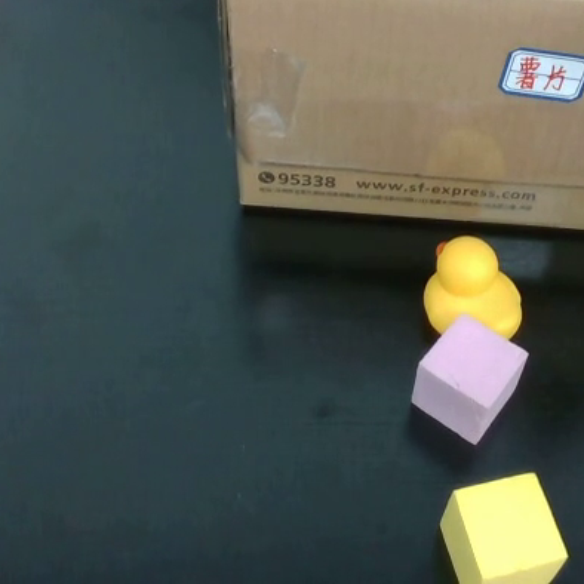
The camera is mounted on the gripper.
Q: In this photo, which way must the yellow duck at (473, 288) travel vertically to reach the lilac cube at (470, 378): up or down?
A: down
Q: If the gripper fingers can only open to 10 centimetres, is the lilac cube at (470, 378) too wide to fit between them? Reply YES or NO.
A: NO
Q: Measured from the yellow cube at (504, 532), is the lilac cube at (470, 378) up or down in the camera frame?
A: up
